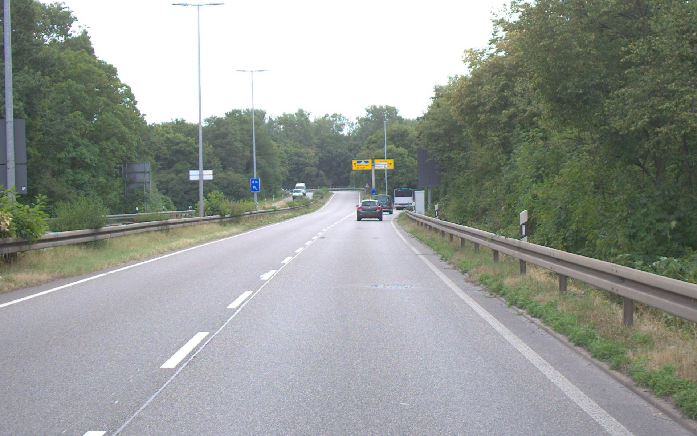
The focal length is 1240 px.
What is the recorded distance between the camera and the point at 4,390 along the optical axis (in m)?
9.98

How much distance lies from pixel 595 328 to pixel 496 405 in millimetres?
4273

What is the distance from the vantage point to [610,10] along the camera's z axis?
27.2m

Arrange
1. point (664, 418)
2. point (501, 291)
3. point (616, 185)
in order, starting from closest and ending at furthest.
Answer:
point (664, 418)
point (501, 291)
point (616, 185)

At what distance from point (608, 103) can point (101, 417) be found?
68.4 feet

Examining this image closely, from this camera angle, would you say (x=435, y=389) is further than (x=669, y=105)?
No

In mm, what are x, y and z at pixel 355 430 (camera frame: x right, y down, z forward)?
(62, 1446, 8360)

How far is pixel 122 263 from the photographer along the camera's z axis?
27.4m

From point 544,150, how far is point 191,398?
3893 centimetres

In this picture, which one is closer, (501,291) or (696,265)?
(501,291)

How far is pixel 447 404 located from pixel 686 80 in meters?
18.0

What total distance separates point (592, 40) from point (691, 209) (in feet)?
21.1

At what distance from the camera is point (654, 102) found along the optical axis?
84.9 feet

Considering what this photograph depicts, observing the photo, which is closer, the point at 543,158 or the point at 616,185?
the point at 616,185

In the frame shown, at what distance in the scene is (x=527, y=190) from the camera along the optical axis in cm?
4800

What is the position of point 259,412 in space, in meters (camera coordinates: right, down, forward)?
(-0.63, 1.43, 9.01)

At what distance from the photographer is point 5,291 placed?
1902cm

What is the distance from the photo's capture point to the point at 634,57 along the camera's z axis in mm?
27924

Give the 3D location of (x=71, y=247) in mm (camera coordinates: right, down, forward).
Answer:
(-6117, 743, 27709)

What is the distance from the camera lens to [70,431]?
829 cm

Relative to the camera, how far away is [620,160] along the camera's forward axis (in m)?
32.9

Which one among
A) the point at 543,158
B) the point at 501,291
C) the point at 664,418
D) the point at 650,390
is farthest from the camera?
the point at 543,158

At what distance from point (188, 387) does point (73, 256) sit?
56.9 ft
